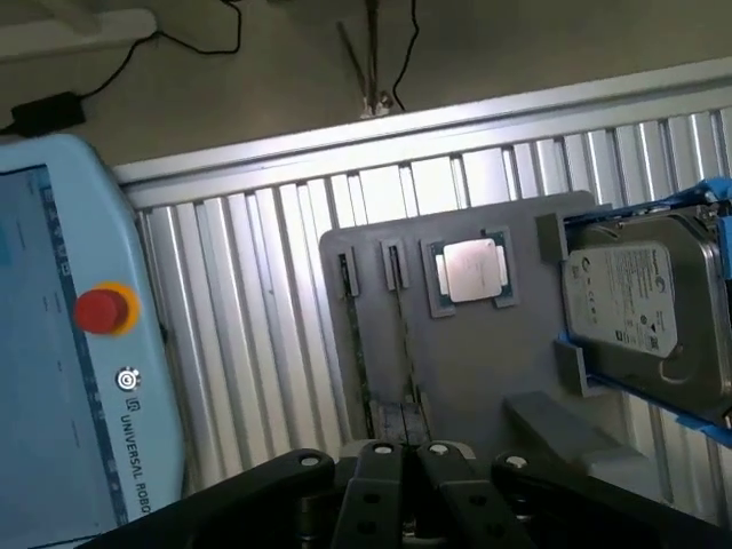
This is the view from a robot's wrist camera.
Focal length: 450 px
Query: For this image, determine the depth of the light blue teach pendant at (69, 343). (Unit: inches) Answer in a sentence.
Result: The estimated depth of the light blue teach pendant at (69, 343) from the camera is 12.2 in.
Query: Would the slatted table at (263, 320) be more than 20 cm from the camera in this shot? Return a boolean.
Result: True
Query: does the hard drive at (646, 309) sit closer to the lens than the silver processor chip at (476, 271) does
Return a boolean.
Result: True
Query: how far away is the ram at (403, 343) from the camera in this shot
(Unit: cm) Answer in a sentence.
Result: The ram at (403, 343) sits 33.7 cm from the camera.
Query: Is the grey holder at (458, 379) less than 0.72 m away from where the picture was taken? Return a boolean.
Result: True
